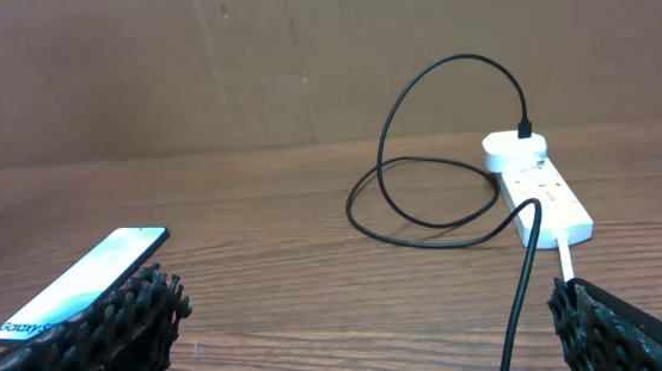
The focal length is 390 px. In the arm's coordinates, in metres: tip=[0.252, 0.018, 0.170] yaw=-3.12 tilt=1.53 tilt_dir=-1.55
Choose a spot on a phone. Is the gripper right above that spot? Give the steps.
Phone: at (120, 253)
Spot straight below the gripper: below the picture
Offset right in the picture ≈ -0.307 m
Offset up in the picture ≈ 0.263 m
Picture right, in the arm's axes = (cos(yaw), sin(yaw)) = (cos(-3.12), sin(-3.12)) = (-1.000, -0.022)
Picture up, in the arm's axes = (-sin(yaw), cos(yaw)) = (0.022, -1.000)
Move = offset right * picture right + offset up * picture up = -0.307 * (-1.000, -0.022) + 0.263 * (0.022, -1.000) = (0.313, -0.256) m
Goal = tip + move = (0.252, 0.018) + (0.313, -0.256) = (0.565, -0.238) m
Length of the move = sqrt(0.313^2 + (-0.256)^2) = 0.404 m
Lined up (within 0.02 m)? 0.404 >= 0.02, so no
